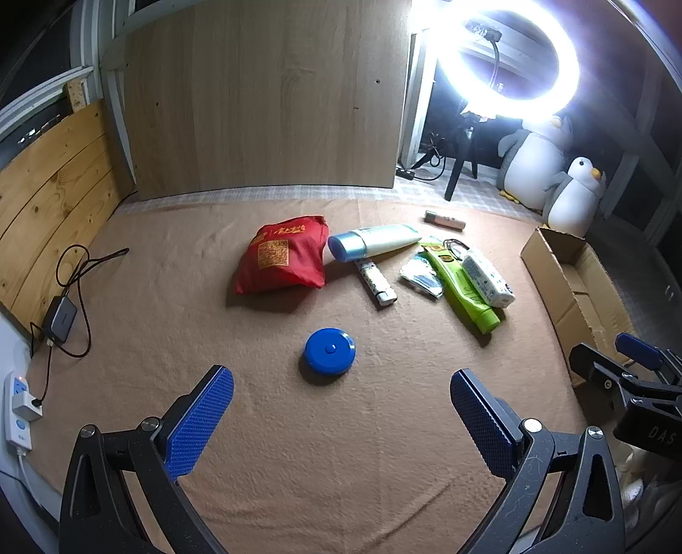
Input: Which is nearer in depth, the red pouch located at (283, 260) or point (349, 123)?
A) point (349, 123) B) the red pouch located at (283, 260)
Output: B
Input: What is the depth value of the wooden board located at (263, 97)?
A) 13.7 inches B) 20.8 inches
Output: A
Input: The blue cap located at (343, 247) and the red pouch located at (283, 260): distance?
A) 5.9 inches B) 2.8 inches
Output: B
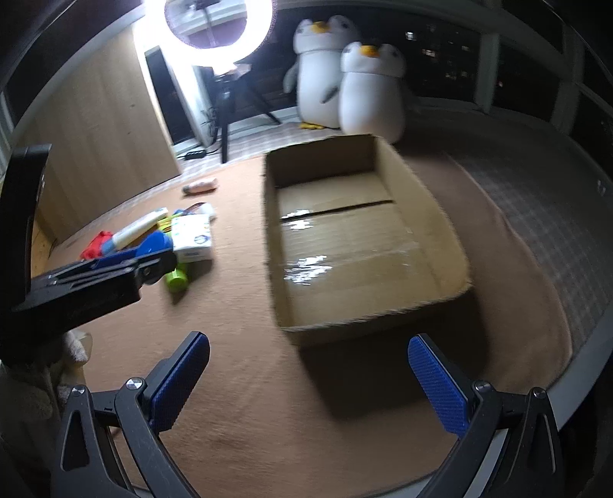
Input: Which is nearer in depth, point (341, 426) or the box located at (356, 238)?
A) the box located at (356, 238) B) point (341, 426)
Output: B
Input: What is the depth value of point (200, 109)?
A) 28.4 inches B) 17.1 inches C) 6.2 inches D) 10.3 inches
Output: B
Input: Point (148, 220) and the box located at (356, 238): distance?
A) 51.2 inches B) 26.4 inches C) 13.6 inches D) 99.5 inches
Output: C
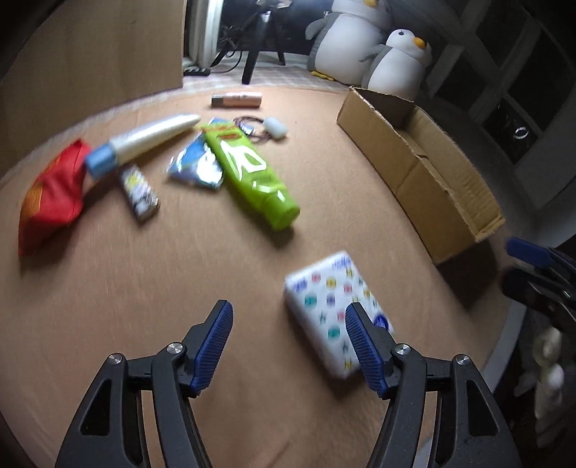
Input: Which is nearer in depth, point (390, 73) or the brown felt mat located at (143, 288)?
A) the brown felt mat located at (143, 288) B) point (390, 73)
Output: A
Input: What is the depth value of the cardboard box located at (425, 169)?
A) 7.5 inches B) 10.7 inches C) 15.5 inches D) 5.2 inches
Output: A
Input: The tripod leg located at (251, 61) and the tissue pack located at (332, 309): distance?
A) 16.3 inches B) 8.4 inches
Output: A
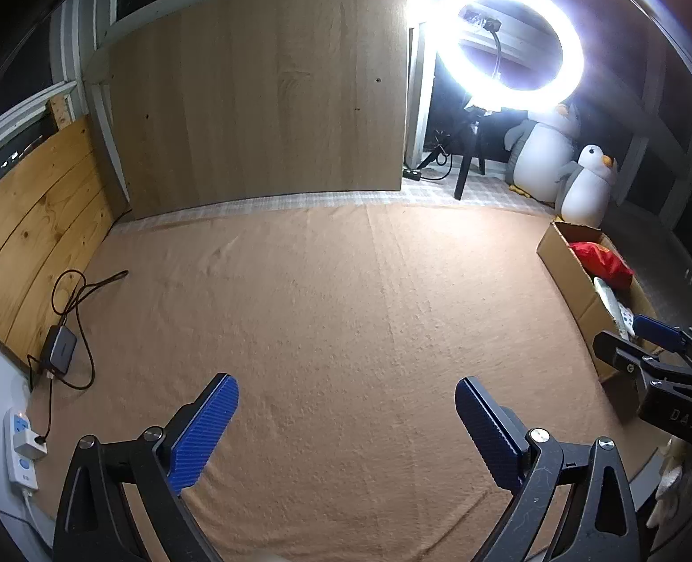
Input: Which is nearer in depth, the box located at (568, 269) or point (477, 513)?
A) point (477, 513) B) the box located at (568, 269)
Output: A
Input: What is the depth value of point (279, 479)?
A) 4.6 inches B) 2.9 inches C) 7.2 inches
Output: C
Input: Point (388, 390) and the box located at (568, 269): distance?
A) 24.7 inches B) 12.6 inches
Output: B
